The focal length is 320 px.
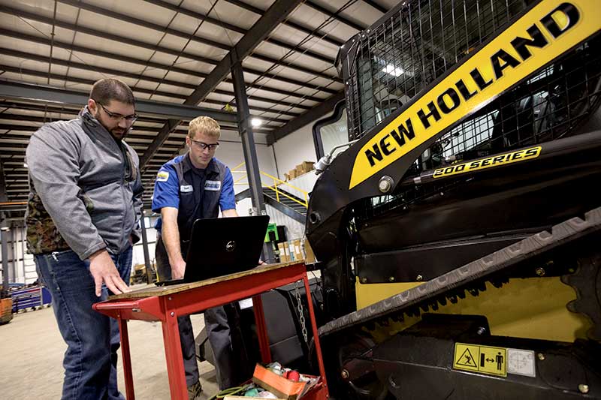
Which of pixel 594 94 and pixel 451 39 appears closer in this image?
pixel 594 94

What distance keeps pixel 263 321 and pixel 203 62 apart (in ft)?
29.0

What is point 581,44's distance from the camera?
1.03 metres

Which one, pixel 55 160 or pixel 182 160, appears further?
pixel 182 160

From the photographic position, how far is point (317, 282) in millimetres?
2396

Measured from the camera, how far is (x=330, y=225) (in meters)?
1.74

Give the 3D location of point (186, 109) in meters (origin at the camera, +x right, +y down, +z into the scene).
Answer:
(-3.12, -2.47, 8.88)

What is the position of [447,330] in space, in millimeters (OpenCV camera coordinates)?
(591, 526, 1302)

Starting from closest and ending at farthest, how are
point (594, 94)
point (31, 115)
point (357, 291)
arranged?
point (594, 94), point (357, 291), point (31, 115)

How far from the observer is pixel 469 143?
1440mm

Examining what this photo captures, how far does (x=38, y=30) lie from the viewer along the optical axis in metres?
6.83

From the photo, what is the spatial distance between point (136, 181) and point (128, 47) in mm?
7612

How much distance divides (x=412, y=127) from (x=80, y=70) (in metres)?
9.80

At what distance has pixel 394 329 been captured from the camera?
1.61 metres

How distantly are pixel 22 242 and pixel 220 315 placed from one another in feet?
81.4

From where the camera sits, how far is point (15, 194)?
17.6 m

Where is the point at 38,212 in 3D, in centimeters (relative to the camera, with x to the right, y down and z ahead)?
(-131, 6, 162)

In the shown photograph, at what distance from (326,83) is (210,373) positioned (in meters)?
10.8

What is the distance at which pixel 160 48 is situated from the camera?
8.26m

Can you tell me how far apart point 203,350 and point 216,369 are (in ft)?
1.40

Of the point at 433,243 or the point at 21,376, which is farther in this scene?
the point at 21,376

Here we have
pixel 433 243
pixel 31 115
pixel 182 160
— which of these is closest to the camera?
pixel 433 243

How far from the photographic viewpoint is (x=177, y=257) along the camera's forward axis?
6.86 feet
